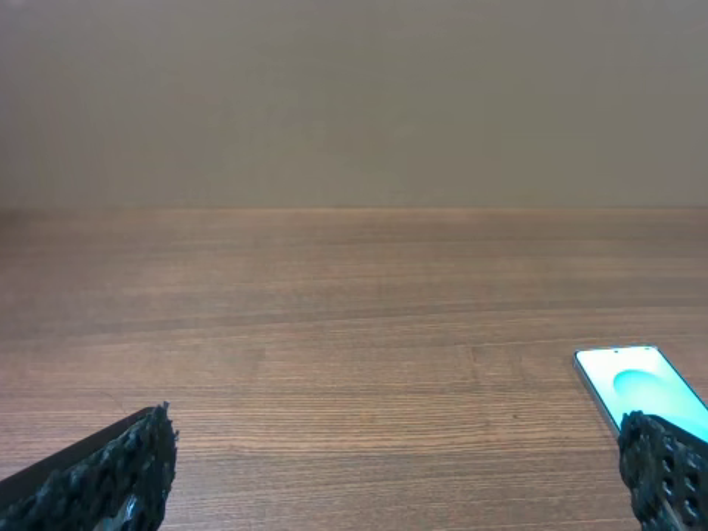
### My fingers vs the phone: how far apart, left to right?
16.4 centimetres right, roughly.

### how far ahead of the gripper tips is the phone along its axis
Around 20.1 centimetres to go.

